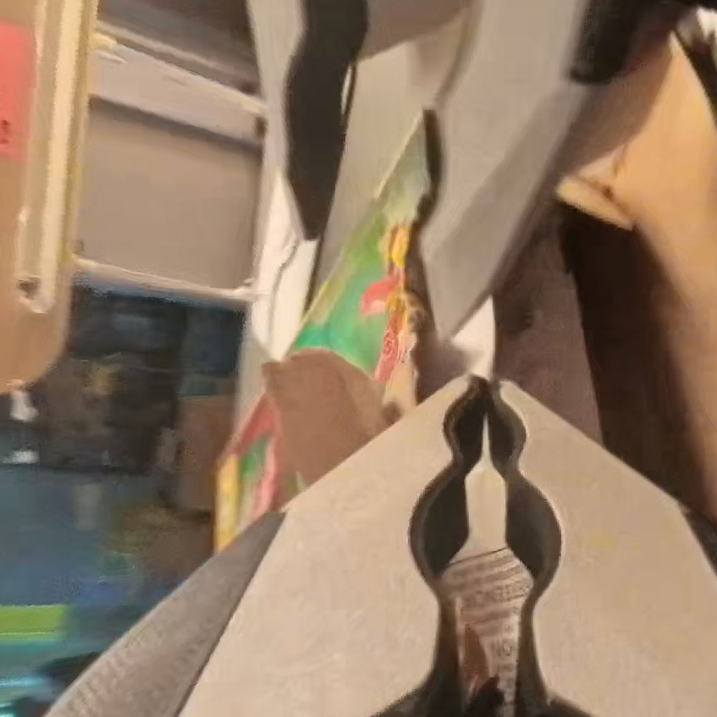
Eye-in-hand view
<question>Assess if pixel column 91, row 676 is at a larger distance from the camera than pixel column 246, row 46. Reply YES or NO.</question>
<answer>NO.</answer>
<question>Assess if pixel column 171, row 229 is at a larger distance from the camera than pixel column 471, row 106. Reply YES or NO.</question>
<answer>YES.</answer>
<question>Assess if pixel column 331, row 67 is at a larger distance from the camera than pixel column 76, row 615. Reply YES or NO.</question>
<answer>NO.</answer>
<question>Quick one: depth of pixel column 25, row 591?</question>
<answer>Approximately 16.1 ft.</answer>
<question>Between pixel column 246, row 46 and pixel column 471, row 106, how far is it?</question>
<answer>Approximately 10.3 ft.</answer>
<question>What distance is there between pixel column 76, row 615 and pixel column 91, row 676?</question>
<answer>Approximately 18.2 ft.</answer>
